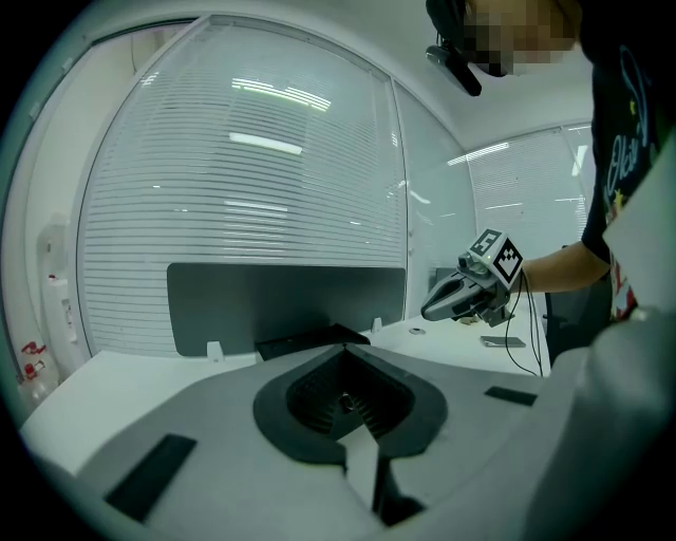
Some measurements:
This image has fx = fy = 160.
Which of the spot at 470,346 and the spot at 408,129 is at the front, depth-wise?
[a] the spot at 470,346
[b] the spot at 408,129
[a] the spot at 470,346
I need to know which is nearer the camera, the spot at 345,215 or the spot at 207,191.
[a] the spot at 345,215
[b] the spot at 207,191
[b] the spot at 207,191
Need depth of the spot at 269,341 from the camera.
[a] 275.3 cm
[b] 34.4 cm
[c] 68.8 cm
[d] 137.6 cm
[b] 34.4 cm
Need depth of the spot at 221,218 from the camera.
[a] 50.5 cm
[b] 17.4 cm
[c] 24.8 cm
[d] 35.4 cm
[d] 35.4 cm
Estimate the distance between the camera and the spot at 241,135.
[a] 24.6 cm
[b] 35.5 cm
[c] 51.0 cm
[d] 73.5 cm
[b] 35.5 cm
